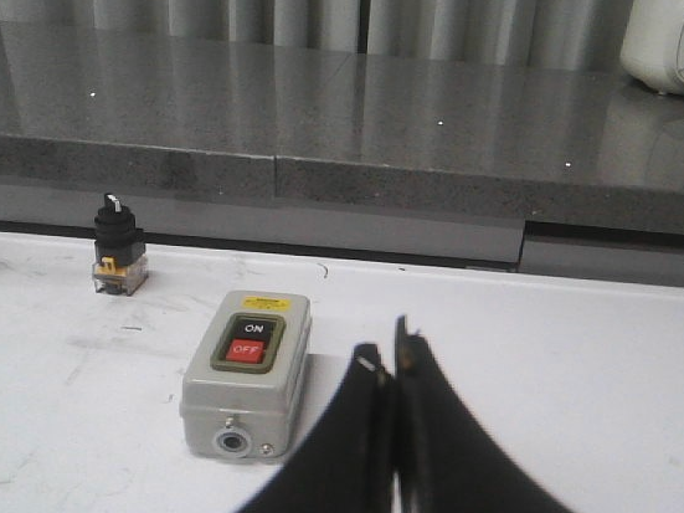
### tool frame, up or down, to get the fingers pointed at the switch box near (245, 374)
down

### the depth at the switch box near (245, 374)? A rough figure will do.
about 33 centimetres

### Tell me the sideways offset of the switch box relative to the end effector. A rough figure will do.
8 centimetres to the left

